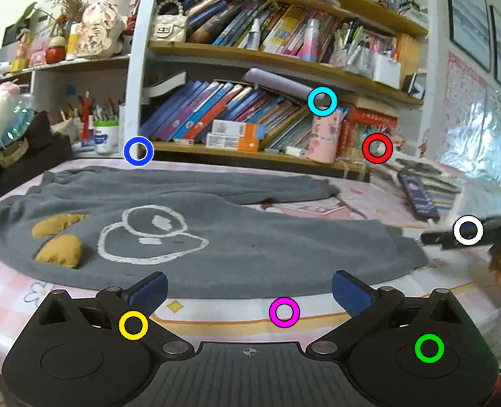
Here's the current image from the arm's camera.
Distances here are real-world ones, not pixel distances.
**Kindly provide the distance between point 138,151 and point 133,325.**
about 0.651 m

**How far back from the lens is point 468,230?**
about 0.217 m

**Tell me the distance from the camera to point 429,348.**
about 0.047 m

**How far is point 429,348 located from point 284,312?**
about 0.161 m

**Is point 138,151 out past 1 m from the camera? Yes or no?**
no

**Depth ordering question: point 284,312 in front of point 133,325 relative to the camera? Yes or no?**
no

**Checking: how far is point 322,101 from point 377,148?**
about 0.248 m

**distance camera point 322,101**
about 0.802 m

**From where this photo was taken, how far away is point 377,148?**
about 0.769 m

